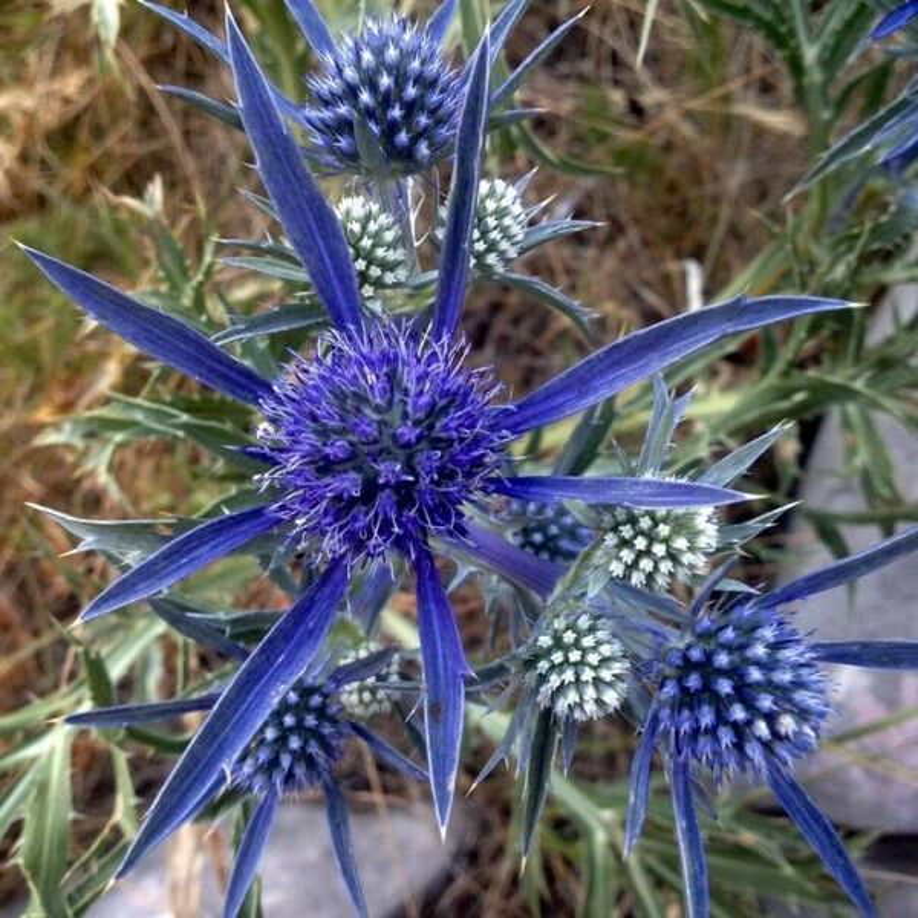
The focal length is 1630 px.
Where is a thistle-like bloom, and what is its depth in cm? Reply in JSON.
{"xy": [378, 445], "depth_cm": 12.6}
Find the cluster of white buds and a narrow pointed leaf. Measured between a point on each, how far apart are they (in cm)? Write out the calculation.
Cluster of white buds: pixel (657, 545), depth ~ 12.8 cm
Narrow pointed leaf: pixel (655, 355), depth ~ 12.3 cm
Offset across the image ~ 1.5 cm
Depth offset = 12.8 - 12.3 = 0.5 cm
Distance = sqrt(offset across the image**2 + depth offset**2) = sqrt(1.5**2 + 0.5**2) = 1.6 cm
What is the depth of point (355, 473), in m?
0.13
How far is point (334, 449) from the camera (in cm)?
12.5
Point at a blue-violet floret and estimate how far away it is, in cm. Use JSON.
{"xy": [380, 442], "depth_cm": 12.6}
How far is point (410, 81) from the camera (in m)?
0.14
